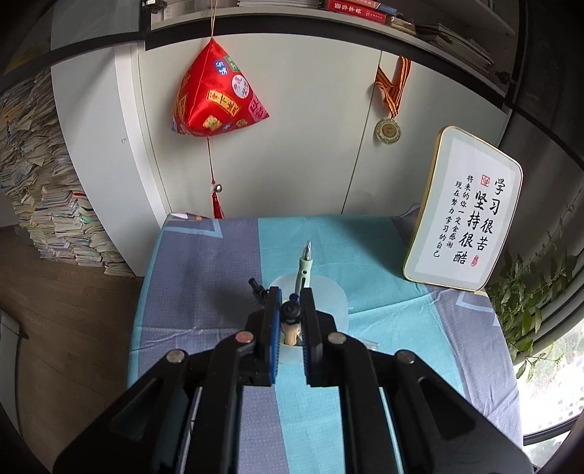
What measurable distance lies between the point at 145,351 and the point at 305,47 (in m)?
0.573

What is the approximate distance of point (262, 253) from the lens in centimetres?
33.2

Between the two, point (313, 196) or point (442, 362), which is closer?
point (442, 362)

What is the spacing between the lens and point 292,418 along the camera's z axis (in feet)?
0.605

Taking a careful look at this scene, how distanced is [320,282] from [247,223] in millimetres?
210

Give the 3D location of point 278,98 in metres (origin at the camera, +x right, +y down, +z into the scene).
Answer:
(-0.031, -0.297, 0.408)

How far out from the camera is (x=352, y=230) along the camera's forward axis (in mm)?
379

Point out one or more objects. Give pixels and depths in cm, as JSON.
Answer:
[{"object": "red fabric ornament", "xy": [215, 95], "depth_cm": 28.2}, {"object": "cup", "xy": [328, 291], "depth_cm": 19.5}, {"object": "pale green pen", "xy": [304, 268], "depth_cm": 17.4}, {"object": "medal", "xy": [387, 129], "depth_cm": 46.6}]

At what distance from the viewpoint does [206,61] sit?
274mm

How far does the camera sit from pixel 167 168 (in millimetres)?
499

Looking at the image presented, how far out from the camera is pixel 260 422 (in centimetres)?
17.7

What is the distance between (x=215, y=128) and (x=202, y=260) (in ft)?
0.728

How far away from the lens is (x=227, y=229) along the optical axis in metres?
0.358

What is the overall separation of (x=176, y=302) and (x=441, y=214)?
388 millimetres

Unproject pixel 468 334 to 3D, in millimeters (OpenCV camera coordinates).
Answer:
(281, 154, 252)

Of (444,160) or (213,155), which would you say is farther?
(213,155)

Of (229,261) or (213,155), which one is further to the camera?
(213,155)

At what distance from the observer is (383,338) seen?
0.254 m
